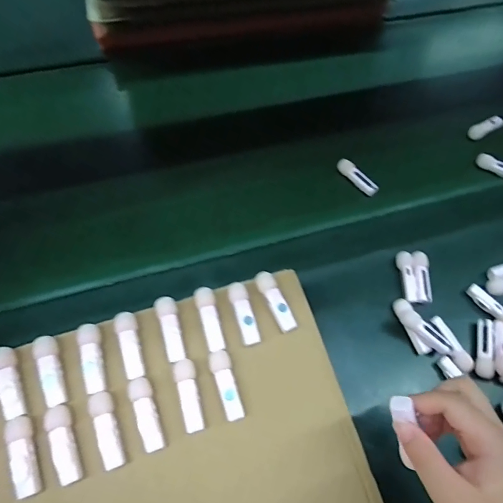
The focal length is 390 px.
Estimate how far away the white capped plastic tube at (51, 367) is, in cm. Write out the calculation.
Endpoints: (41, 336), (58, 404)
Physical size ≈ 6.4 cm
Size in the image = √((58 - 41)² + (404 - 336)²) = 70 px
Distance from the camera = focal length × physical size / size in the image = 390 × 6.4 / 70 = 35.7 cm
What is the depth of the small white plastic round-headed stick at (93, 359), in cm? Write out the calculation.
Endpoints: (86, 324), (97, 392)
Physical size ≈ 6.4 cm
Size in the image = √((97 - 86)² + (392 - 324)²) = 69 px
Distance from the camera = focal length × physical size / size in the image = 390 × 6.4 / 69 = 36.2 cm
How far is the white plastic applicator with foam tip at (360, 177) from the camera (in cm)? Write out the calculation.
Endpoints: (338, 160), (375, 193)
Physical size ≈ 7.0 cm
Size in the image = √((375 - 338)² + (193 - 160)²) = 50 px
Distance from the camera = focal length × physical size / size in the image = 390 × 7.0 / 50 = 54.6 cm
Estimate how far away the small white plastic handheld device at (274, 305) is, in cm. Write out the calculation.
Endpoints: (260, 272), (290, 331)
Physical size ≈ 6.8 cm
Size in the image = √((290 - 260)² + (331 - 272)²) = 66 px
Distance from the camera = focal length × physical size / size in the image = 390 × 6.8 / 66 = 40.2 cm
